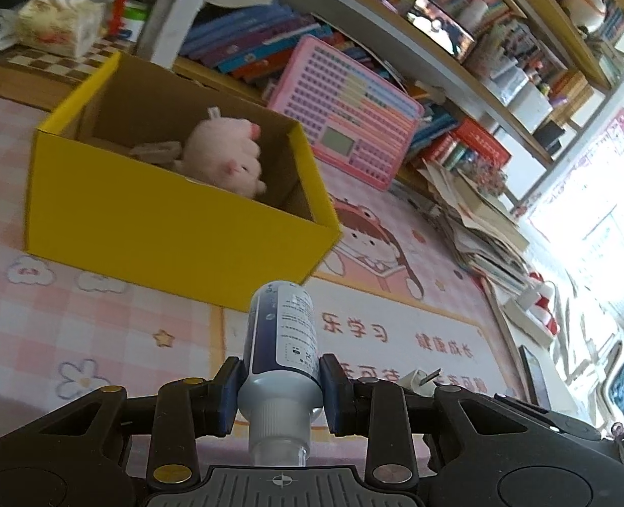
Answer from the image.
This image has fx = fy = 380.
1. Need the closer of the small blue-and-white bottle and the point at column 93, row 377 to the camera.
small blue-and-white bottle
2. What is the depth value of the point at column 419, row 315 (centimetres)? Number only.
54
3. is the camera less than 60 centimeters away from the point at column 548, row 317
no
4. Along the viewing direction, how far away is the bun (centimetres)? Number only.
no bun in view
